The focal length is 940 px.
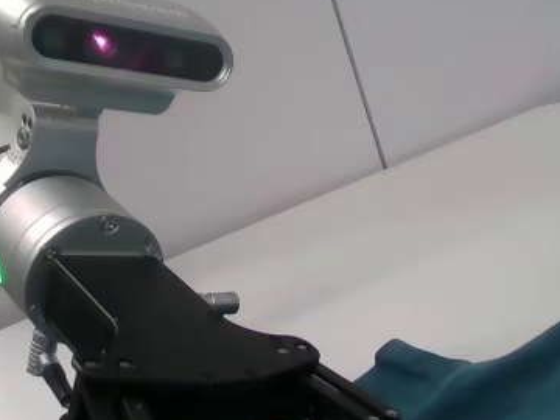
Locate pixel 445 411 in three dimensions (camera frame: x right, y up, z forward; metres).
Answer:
(0.079, -0.096, 0.442)

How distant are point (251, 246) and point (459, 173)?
0.612 ft

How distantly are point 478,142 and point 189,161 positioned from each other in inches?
10.22

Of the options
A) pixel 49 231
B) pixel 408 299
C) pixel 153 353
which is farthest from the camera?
pixel 408 299

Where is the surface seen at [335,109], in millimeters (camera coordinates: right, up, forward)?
(50, 90, 851)

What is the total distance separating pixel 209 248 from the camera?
2.725 ft

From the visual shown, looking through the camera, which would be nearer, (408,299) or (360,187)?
(408,299)

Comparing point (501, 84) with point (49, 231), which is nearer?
point (49, 231)

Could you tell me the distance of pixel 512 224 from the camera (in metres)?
0.653

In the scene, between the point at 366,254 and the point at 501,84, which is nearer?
the point at 366,254

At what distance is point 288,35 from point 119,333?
1.731 ft

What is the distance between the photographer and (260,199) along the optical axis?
0.858 m

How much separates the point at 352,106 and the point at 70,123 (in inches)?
18.33

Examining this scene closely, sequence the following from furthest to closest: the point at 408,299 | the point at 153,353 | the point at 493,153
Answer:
the point at 493,153
the point at 408,299
the point at 153,353

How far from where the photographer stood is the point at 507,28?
2.843ft

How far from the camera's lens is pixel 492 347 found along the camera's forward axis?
0.511 meters

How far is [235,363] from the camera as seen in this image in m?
0.333

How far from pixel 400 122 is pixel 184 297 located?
0.528m

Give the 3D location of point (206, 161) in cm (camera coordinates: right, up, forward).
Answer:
(-6.5, 4.3, 83.7)

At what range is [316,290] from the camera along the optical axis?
668 millimetres

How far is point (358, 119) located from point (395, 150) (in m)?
0.047

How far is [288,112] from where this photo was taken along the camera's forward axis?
2.763ft

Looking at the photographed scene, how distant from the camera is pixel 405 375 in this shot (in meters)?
0.506
